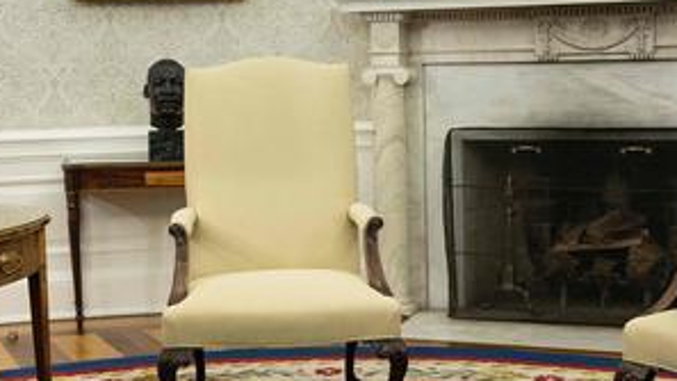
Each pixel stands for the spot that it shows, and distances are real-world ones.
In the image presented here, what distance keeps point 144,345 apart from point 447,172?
1565 millimetres

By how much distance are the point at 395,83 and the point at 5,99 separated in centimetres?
181

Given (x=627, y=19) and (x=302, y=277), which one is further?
(x=627, y=19)

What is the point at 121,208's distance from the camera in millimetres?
6174

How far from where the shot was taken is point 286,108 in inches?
183

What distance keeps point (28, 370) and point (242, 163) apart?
128cm

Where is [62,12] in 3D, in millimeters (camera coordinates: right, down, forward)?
(-1285, -828, 6044)

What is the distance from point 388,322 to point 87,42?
2683 millimetres

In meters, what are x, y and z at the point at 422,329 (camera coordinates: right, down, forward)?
(0.37, 0.61, 5.72)

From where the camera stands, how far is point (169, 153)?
574cm

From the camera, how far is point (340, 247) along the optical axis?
4604 mm

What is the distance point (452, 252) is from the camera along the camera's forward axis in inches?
233

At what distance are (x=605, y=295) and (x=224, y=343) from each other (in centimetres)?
239

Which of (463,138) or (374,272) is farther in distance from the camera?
(463,138)

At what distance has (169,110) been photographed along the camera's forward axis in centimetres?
571

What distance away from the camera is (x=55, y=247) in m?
6.12

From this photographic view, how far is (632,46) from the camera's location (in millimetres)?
5574

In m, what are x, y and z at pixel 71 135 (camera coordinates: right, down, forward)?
(-1.25, -0.26, 6.05)

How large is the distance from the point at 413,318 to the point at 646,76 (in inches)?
58.0

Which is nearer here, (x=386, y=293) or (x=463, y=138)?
(x=386, y=293)

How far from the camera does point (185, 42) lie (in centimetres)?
614
